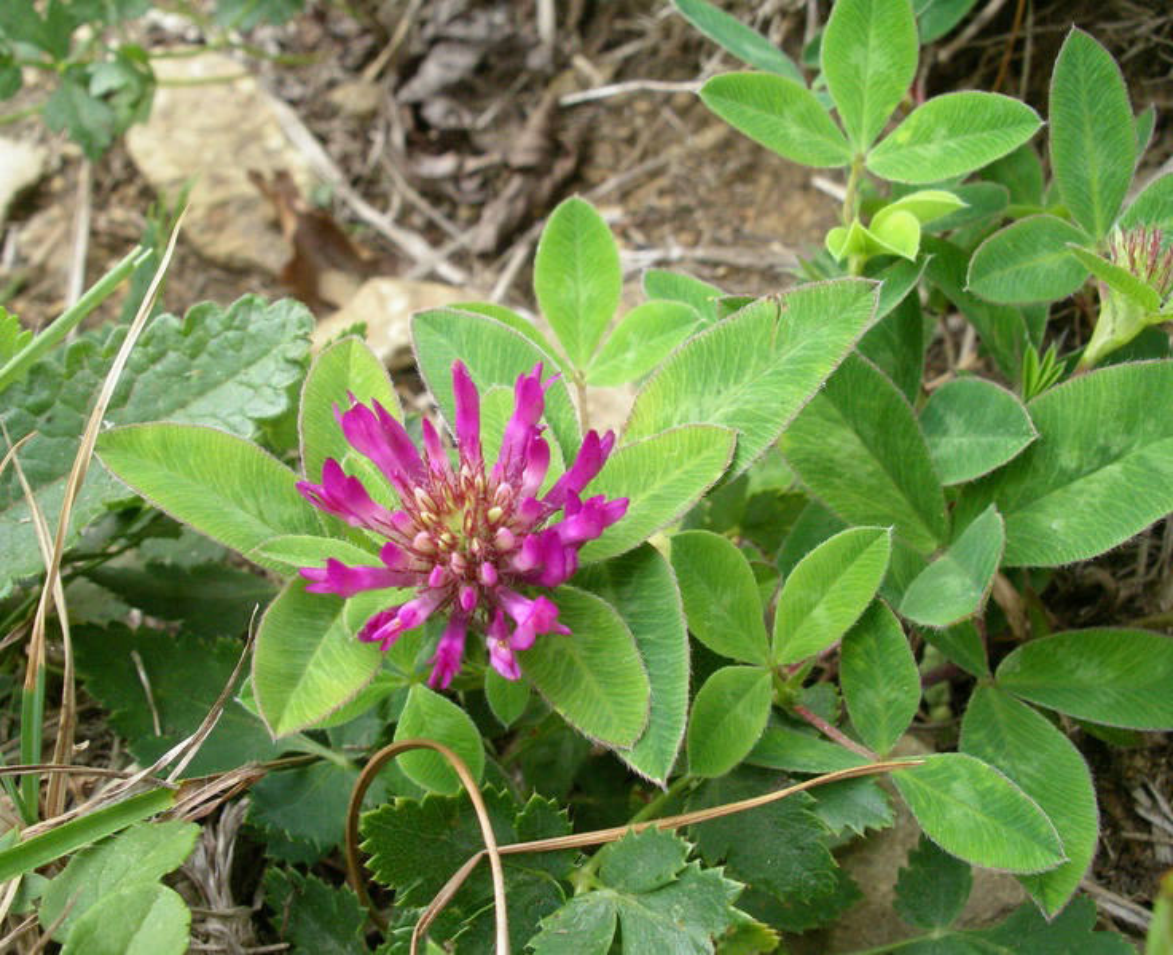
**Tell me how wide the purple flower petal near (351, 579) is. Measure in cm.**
0.3 centimetres.

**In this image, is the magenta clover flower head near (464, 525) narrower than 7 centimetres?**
Yes.

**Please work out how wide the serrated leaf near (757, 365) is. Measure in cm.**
1.5 centimetres.

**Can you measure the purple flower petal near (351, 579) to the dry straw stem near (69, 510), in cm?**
5.6 centimetres.

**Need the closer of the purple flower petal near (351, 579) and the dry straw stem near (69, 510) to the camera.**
The purple flower petal.

